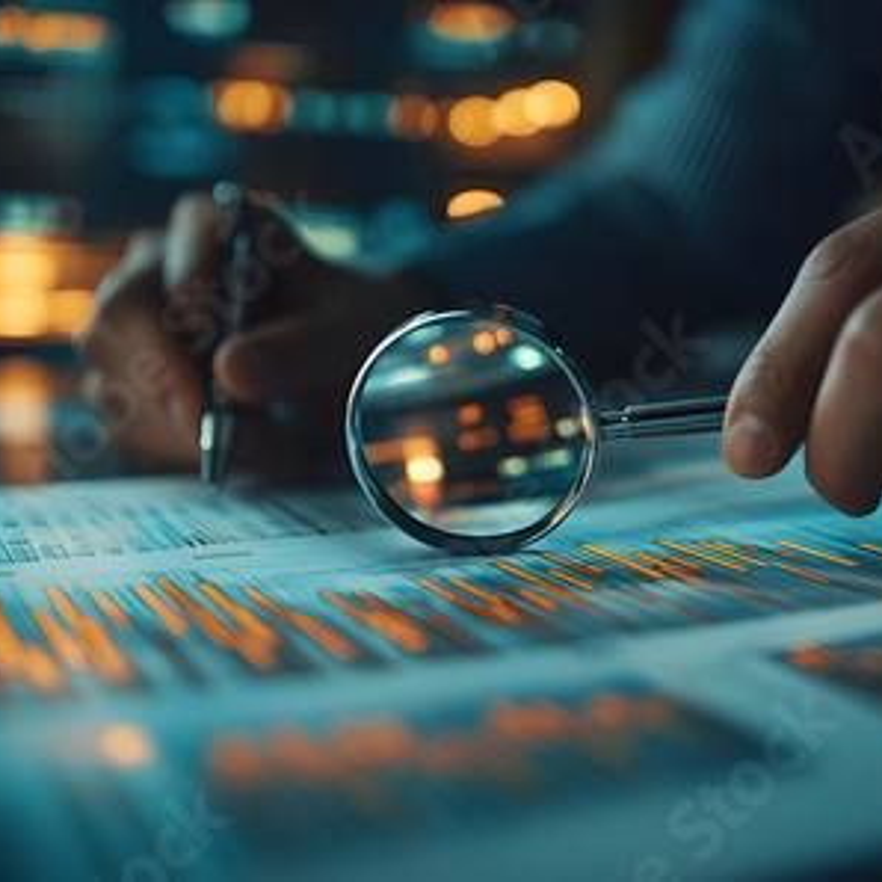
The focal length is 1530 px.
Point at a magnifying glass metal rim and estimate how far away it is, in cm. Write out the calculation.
Pixel: (436, 531)
Endpoints: (436, 546), (516, 312)
Span in the image = √((516 − 436)² + (546 − 312)²) = 247 px
Real span ≈ 6.5 cm
Depth = focal length × real span / span in the image = 1530 × 6.5 / 247 = 40.3 cm
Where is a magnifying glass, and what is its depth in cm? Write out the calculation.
Pixel: (486, 430)
Endpoints: (347, 430), (720, 427)
Span in the image = √((720 − 347)² + (430 − 427)²) = 373 px
Real span ≈ 9.9 cm
Depth = focal length × real span / span in the image = 1530 × 9.9 / 373 = 40.6 cm
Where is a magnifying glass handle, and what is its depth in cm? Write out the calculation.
Pixel: (664, 421)
Endpoints: (602, 427), (726, 406)
Span in the image = √((726 − 602)² + (427 − 406)²) = 126 px
Real span ≈ 3.2 cm
Depth = focal length × real span / span in the image = 1530 × 3.2 / 126 = 38.9 cm
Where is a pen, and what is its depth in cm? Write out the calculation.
Pixel: (226, 327)
Endpoints: (211, 492), (235, 184)
Span in the image = √((235 − 211)² + (492 − 184)²) = 309 px
Real span ≈ 9.5 cm
Depth = focal length × real span / span in the image = 1530 × 9.5 / 309 = 47.0 cm
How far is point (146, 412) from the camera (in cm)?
49.7
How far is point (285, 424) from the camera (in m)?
0.476
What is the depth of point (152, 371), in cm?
48.8
